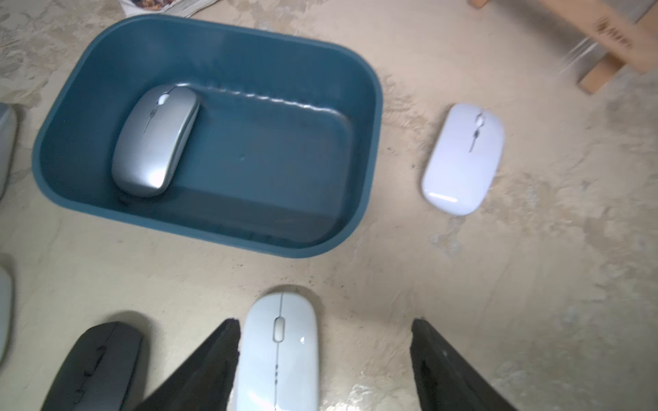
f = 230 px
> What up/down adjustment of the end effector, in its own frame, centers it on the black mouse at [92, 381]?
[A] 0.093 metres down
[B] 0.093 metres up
A
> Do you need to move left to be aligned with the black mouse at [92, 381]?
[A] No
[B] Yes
B
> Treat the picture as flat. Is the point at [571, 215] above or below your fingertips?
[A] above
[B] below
A
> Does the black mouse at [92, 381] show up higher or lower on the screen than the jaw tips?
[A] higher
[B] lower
B
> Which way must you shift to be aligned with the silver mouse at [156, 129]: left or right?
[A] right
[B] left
B
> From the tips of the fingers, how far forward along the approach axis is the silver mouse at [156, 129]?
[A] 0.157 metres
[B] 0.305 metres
A
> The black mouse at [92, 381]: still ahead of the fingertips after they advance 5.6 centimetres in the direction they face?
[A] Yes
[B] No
B
